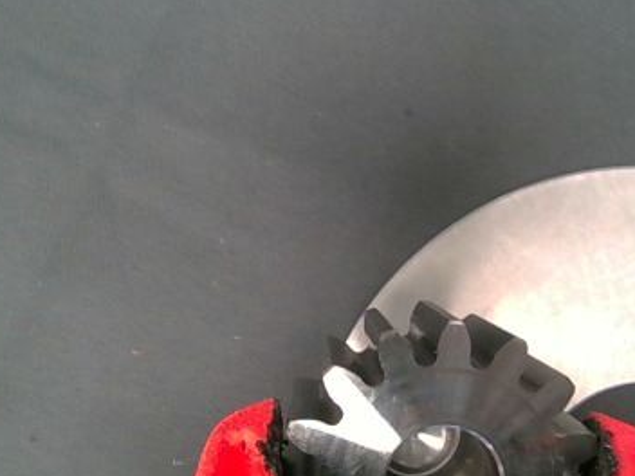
The estimated depth of the surface at column 134, row 388 from the camera is 14 cm.
The range from the camera to the plate located at column 619, row 271 is 14 cm.
Between the surface at column 491, row 332 and the surface at column 71, row 74, the one that lies farther from the camera is the surface at column 71, row 74.
Compared with the surface at column 450, row 448, the surface at column 383, row 42 is farther from the lens by 5 cm.
The distance from the camera to the surface at column 287, row 278 is 14 cm.
